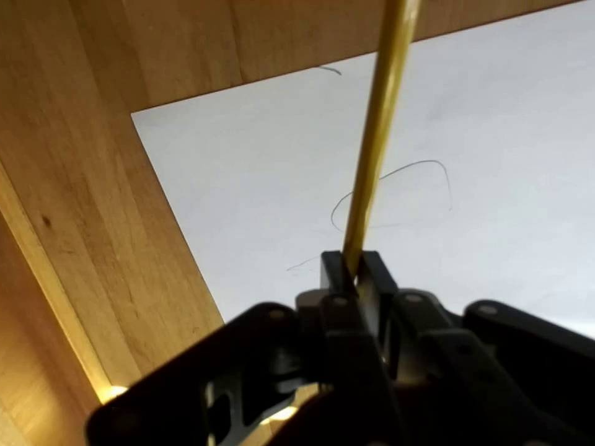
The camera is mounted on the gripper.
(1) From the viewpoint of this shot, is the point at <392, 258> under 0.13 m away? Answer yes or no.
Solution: No
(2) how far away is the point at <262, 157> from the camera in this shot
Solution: 27.3 cm
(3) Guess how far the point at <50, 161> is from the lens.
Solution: 30.8 cm
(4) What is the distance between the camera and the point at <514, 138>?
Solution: 23.8 cm
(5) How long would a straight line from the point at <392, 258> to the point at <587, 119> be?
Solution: 12.5 cm
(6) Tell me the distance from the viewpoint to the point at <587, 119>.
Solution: 22.6 cm
